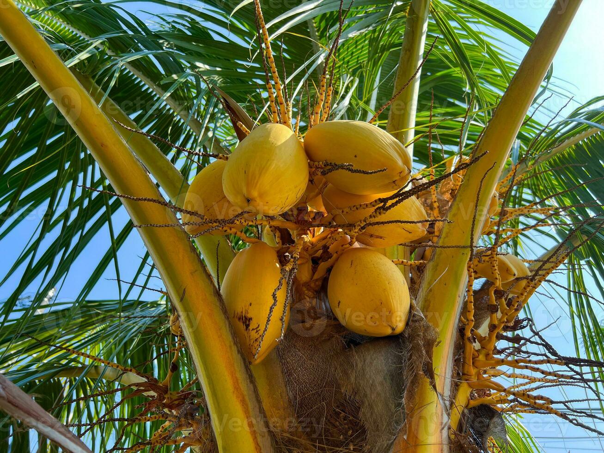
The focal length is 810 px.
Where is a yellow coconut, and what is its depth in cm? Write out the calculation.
Location: (255, 300)
Endpoints: (252, 244), (258, 362)
Apparent span = √((258 - 252)² + (362 - 244)²) = 118 px
True span ≈ 22.0 cm
Distance = focal length × true span / apparent span = 810 × 22.0 / 118 = 151.0 cm
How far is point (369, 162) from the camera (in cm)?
141.2
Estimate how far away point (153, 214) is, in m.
1.515
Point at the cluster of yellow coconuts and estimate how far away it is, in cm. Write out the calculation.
Location: (331, 194)
Endpoints: (269, 124), (356, 332)
Apparent span = √((356 - 269)² + (332 - 124)²) = 225 px
True span ≈ 42.0 cm
Distance = focal length × true span / apparent span = 810 × 42.0 / 225 = 151.2 cm
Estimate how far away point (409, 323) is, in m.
1.560
